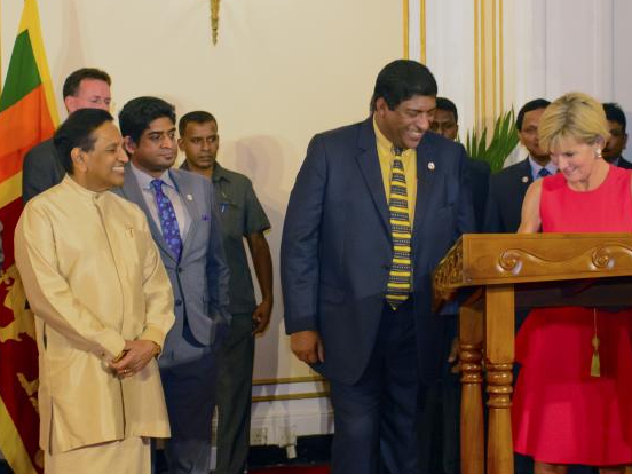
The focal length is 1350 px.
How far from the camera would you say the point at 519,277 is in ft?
10.2

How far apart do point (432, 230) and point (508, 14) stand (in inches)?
111

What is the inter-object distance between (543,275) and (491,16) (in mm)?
3686

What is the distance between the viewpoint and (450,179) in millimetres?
4075

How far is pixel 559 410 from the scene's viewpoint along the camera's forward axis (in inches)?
149

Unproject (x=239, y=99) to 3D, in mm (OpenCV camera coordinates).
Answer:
(-362, -656, 6385)

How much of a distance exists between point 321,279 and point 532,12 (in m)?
2.88

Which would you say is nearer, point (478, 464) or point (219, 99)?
point (478, 464)

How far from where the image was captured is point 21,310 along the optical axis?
5.39 m

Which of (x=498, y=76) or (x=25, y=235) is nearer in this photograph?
(x=25, y=235)

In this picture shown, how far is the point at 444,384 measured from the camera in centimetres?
576

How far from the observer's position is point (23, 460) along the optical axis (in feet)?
17.8

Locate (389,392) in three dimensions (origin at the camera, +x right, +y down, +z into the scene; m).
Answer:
(0.22, 0.47, 4.11)

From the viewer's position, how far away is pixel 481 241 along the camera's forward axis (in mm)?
3125

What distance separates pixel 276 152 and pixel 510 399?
3232mm

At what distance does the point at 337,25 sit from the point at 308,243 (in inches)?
106

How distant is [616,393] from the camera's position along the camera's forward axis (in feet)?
12.4

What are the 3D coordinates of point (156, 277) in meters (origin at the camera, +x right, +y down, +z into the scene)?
(-0.48, 0.12, 4.09)

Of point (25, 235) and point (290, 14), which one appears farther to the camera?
point (290, 14)

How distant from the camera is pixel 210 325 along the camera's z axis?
4.40 m

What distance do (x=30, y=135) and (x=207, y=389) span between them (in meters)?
1.62
